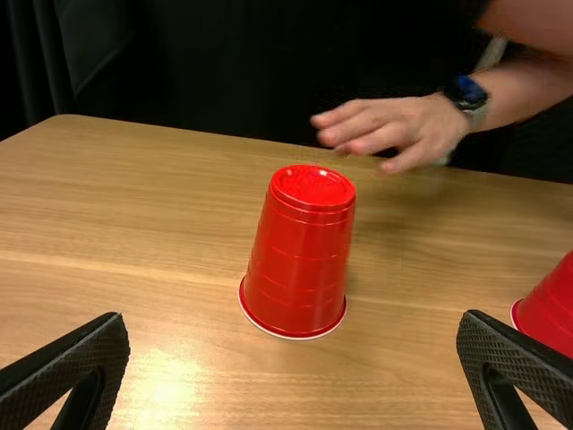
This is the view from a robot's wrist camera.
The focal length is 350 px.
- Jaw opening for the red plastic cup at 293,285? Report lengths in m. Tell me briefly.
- The estimated width of the red plastic cup at 293,285 is 0.071 meters.
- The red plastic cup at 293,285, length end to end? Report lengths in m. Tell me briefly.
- The longest side of the red plastic cup at 293,285 is approximately 0.135 meters.
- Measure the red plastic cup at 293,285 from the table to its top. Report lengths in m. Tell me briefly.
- The red plastic cup at 293,285 stands 0.114 meters high.
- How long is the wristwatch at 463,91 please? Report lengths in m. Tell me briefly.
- End to end, the wristwatch at 463,91 spans about 0.055 meters.
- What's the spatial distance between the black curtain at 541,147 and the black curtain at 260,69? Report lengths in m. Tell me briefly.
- Straight-line distance, the black curtain at 541,147 to the black curtain at 260,69: 0.529 meters.
